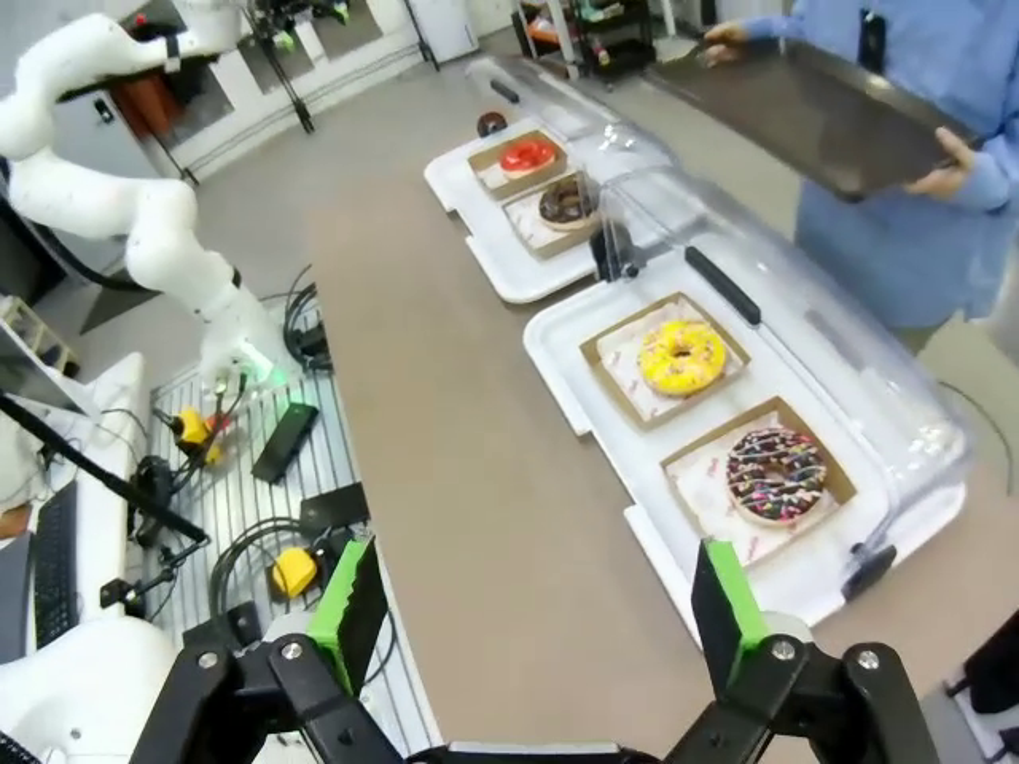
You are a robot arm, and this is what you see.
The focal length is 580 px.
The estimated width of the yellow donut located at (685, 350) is 92mm.
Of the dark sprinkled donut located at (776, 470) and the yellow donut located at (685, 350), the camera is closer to the dark sprinkled donut.
